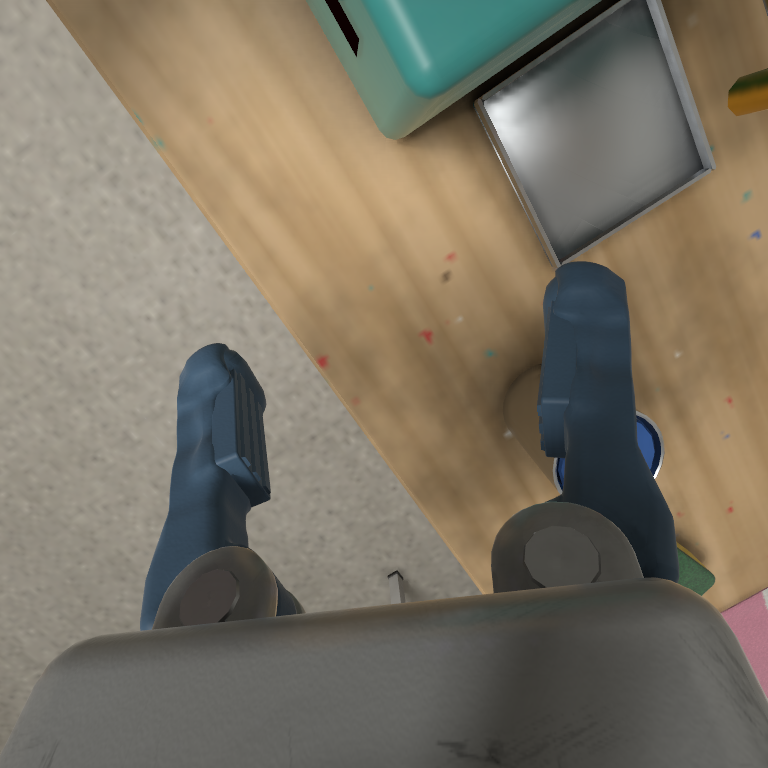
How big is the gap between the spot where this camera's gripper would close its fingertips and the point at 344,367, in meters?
0.205

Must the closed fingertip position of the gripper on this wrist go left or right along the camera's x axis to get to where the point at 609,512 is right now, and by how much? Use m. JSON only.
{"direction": "right", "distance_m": 0.029}

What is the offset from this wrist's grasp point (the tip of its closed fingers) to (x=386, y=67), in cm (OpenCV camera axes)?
(-0.1, -10.3, 5.4)

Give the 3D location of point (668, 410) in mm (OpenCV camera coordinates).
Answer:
(210, 20, 360)

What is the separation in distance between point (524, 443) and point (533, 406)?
1.01 inches

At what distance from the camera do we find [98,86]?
97.0 cm

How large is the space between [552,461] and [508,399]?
77 mm

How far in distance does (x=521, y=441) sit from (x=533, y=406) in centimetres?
2.8

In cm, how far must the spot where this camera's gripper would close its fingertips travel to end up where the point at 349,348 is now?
20.1

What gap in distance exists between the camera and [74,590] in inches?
53.35

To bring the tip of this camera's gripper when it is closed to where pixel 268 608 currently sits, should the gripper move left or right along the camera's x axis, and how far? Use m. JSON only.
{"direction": "left", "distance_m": 0.018}

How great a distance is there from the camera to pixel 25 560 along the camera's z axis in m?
1.309

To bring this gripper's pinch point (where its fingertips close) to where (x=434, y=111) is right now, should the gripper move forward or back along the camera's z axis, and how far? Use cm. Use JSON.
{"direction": "forward", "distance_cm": 10.1}

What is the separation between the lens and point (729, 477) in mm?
386

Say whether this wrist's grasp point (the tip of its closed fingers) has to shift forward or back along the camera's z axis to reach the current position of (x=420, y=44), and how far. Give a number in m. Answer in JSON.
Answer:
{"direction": "forward", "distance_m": 0.034}

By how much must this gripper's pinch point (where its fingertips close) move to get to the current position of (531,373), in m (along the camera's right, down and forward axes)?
(0.098, 0.004, 0.208)

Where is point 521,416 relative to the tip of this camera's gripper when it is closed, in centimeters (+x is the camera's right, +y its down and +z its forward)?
(8.6, 3.2, 19.0)

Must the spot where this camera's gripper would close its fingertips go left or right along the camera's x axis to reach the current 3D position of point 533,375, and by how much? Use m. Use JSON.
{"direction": "right", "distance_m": 0.098}

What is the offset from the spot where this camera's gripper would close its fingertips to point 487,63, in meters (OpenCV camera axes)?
(0.034, -0.099, 0.045)

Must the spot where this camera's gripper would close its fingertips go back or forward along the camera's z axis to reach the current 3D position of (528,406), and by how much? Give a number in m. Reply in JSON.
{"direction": "forward", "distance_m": 0.185}
